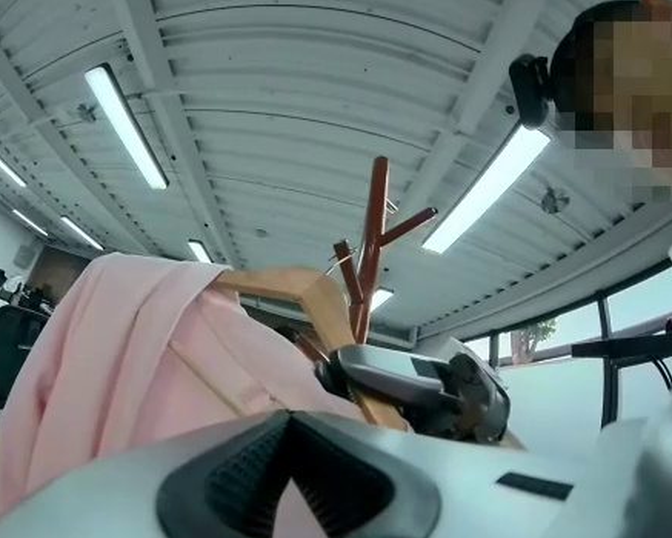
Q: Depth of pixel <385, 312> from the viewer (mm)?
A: Close to 4430 mm.
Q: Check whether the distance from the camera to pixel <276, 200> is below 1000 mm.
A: No.
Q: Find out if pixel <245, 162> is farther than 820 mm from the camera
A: Yes.
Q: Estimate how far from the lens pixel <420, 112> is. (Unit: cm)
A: Roughly 137.8 cm.
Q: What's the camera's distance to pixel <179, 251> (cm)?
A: 376.0 cm.
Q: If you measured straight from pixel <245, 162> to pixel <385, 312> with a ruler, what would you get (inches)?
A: I get 139.4 in.
